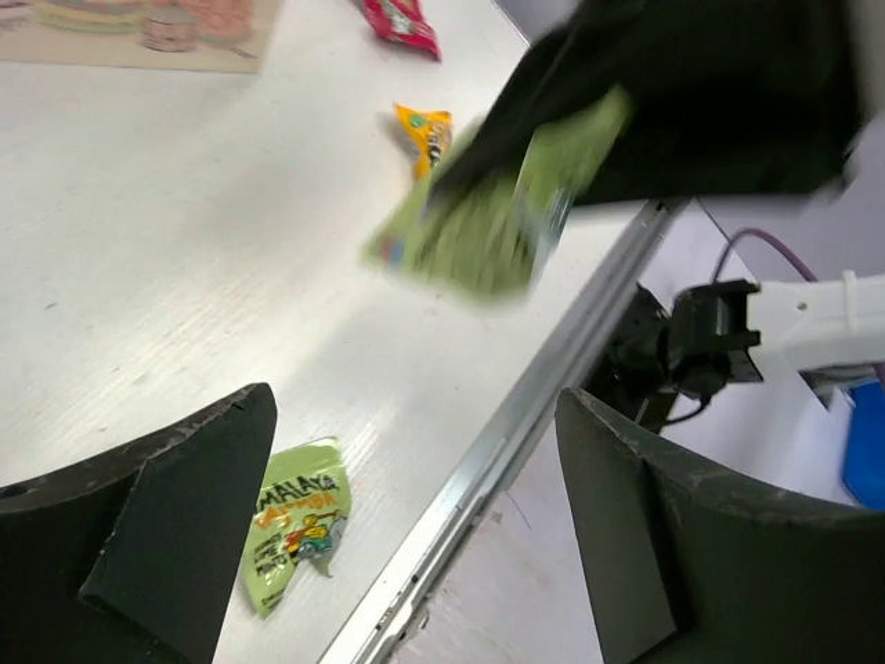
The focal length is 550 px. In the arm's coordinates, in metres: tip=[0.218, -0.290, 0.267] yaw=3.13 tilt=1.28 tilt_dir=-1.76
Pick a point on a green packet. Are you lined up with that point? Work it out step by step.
Green packet: pixel (302, 508)
Spot straight below the gripper: (233, 475)
Gap right in the picture ≈ 0.042 m
Gap up in the picture ≈ -0.021 m
Picture right, in the arm's axes = (cos(yaw), sin(yaw)) = (cos(3.13), sin(3.13)) = (-1.000, 0.012)
Picture up, in the arm's axes = (-sin(yaw), cos(yaw)) = (-0.012, -1.000)
Move = gap right × picture right + gap up × picture up = 0.042 × (-1.000, 0.012) + (-0.021) × (-0.012, -1.000) = (-0.042, 0.022) m
New position = tip + move = (0.218, -0.290) + (-0.042, 0.022) = (0.176, -0.268) m
Distance to move = √((-0.042)² + 0.022²) = 0.047 m
Lined up (within 0.02 m)? 0.047 ≥ 0.02, so no
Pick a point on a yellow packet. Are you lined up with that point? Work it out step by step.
Yellow packet: pixel (429, 130)
Spot straight below the gripper: (233, 475)
Gap right in the picture ≈ 0.120 m
Gap up in the picture ≈ 0.293 m
Picture right, in the arm's axes = (cos(yaw), sin(yaw)) = (cos(3.13), sin(3.13)) = (-1.000, 0.012)
Picture up, in the arm's axes = (-sin(yaw), cos(yaw)) = (-0.012, -1.000)
Move = gap right × picture right + gap up × picture up = 0.120 × (-1.000, 0.012) + 0.293 × (-0.012, -1.000) = (-0.124, -0.292) m
New position = tip + move = (0.218, -0.290) + (-0.124, -0.292) = (0.094, -0.582) m
Distance to move = √((-0.124)² + (-0.292)²) = 0.317 m
Lined up (within 0.02 m)? 0.317 ≥ 0.02, so no
